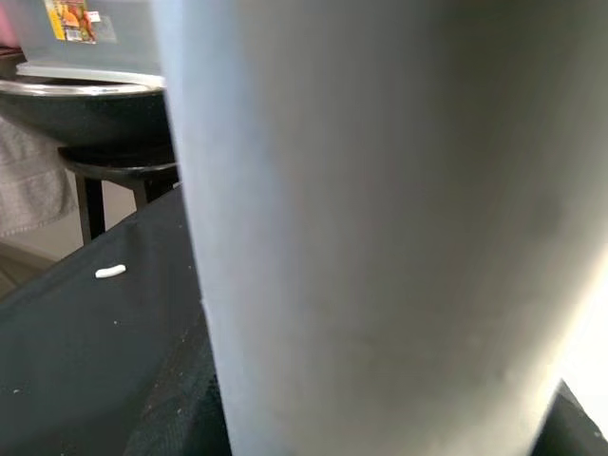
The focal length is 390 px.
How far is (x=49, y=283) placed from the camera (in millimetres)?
261

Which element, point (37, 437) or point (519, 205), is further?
point (37, 437)

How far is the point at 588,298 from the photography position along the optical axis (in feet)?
0.184

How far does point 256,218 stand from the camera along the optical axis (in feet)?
0.172

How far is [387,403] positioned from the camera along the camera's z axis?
0.059 meters

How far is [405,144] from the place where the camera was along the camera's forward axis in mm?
44

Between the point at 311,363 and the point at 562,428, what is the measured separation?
0.044 meters

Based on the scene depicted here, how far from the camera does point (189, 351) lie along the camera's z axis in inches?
2.77

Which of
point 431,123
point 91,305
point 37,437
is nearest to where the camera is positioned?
point 431,123

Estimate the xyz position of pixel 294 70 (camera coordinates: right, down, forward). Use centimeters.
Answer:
(-0.1, -1.7, 4.3)

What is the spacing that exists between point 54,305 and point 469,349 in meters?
0.266

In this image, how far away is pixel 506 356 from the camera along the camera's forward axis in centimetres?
5.6

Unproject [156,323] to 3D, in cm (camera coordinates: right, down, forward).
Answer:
(-9.1, 6.3, 23.9)

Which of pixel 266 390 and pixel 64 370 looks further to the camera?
pixel 64 370

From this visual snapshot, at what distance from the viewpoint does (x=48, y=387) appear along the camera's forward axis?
19.9 centimetres

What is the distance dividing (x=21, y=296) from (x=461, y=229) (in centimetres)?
29.0

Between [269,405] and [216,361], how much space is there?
0.012m

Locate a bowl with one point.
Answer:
[85,104]
